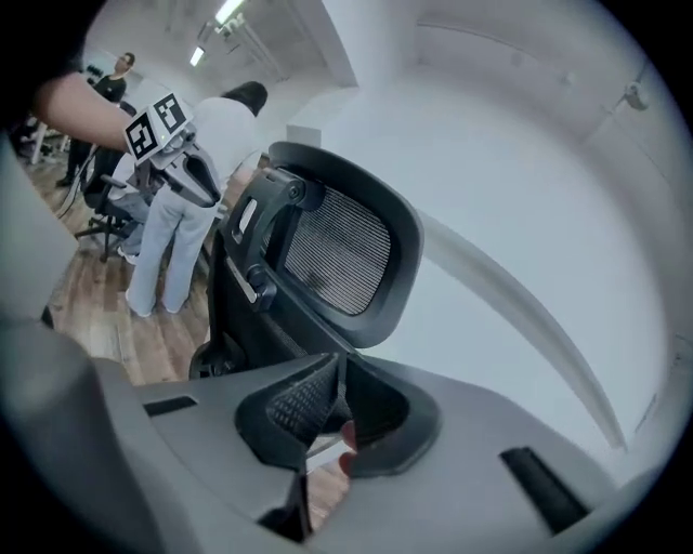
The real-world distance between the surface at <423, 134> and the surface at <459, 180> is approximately 0.414m.
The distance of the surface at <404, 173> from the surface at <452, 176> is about 0.277m.
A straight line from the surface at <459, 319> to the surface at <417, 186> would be 0.804m long.
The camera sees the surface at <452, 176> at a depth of 0.754m.
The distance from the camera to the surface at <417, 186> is 0.818m.
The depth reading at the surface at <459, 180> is 0.740m.
